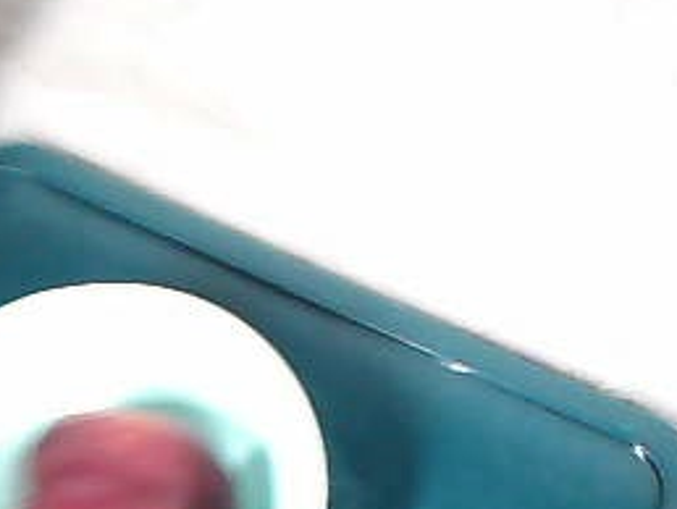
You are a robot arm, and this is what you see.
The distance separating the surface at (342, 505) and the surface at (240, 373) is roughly 58 mm.
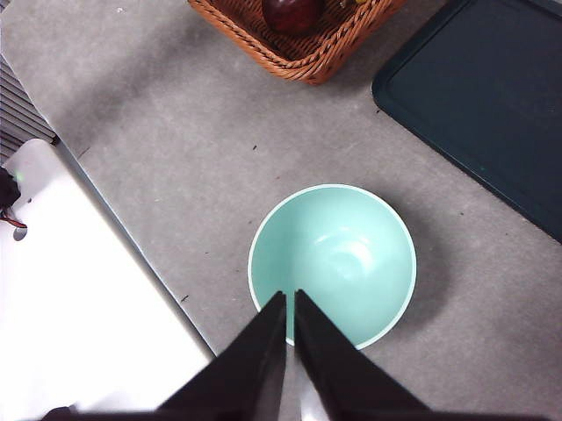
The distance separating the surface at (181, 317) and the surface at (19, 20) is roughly 526 mm.
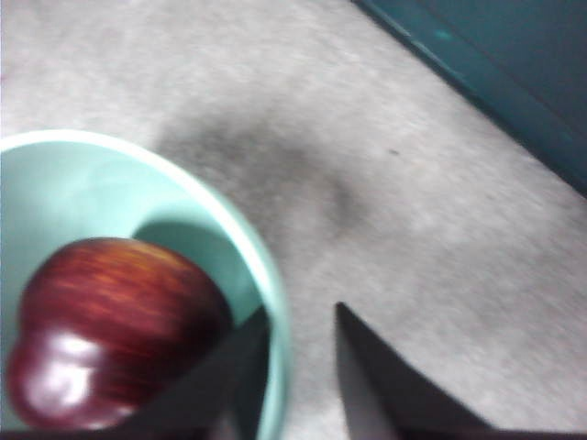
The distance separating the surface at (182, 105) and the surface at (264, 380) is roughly 104 mm.
